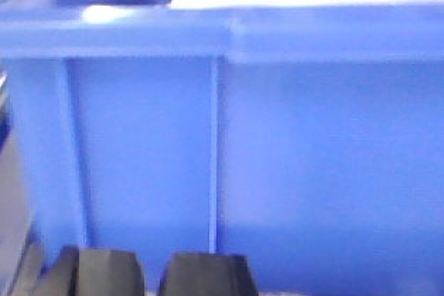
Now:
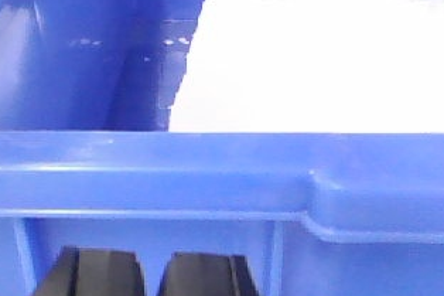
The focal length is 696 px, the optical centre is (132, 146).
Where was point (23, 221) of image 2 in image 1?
[64, 62]
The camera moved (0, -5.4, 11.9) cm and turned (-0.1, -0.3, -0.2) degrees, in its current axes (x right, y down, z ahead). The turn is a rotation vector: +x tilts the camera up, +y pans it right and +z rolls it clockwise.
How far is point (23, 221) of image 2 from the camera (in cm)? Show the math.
Match in image 1: (64, 62)
Lens distortion: small
Corrected for the turn = (64, 62) rotated by (0.1, 0.3, 0.2) degrees = (68, 61)
Shift in y = 61 − 221 = -160 px
Pixels from centre = 61 − 146 = -85 px
Depth = (focal length × move down − pixels from centre × move ahead) / shift = (696 × (-5.4) − (-85) × 11.9) / (-160) = (-3758.4 − (-1011.5)) / (-160) = -2746.9 / (-160) = 17.2 cm
